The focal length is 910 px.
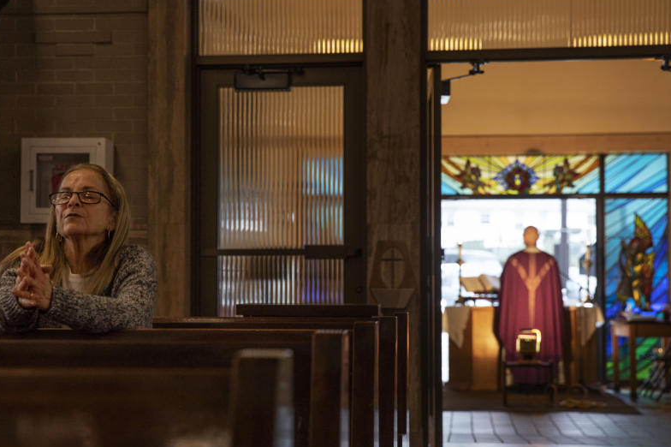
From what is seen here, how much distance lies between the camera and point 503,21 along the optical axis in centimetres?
517

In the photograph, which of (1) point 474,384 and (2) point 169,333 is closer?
(2) point 169,333

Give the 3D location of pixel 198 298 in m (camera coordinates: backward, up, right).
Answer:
(-5.25, -0.43, -0.79)

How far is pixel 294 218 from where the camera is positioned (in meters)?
5.21

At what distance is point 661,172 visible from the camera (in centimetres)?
1013

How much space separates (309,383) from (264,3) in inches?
161

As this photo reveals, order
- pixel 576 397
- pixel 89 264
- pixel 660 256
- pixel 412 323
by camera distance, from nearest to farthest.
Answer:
1. pixel 89 264
2. pixel 412 323
3. pixel 576 397
4. pixel 660 256

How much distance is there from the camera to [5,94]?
528cm

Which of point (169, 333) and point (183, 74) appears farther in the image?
point (183, 74)

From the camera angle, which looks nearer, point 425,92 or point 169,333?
point 169,333

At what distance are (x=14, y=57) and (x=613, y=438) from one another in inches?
174

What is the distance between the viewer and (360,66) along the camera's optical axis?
5215 millimetres

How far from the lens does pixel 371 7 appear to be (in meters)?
5.07

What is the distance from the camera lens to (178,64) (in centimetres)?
514

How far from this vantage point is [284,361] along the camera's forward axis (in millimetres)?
850

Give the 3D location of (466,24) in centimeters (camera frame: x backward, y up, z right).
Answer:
(-518, 112, 74)

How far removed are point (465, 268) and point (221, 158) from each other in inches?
229

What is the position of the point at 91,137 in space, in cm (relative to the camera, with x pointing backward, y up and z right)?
(-523, 50, -142)

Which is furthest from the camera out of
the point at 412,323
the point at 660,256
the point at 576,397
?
the point at 660,256

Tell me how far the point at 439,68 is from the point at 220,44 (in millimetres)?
1276

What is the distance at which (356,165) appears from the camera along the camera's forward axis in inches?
205

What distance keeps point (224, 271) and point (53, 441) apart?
13.5ft

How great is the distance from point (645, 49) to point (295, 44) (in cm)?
194
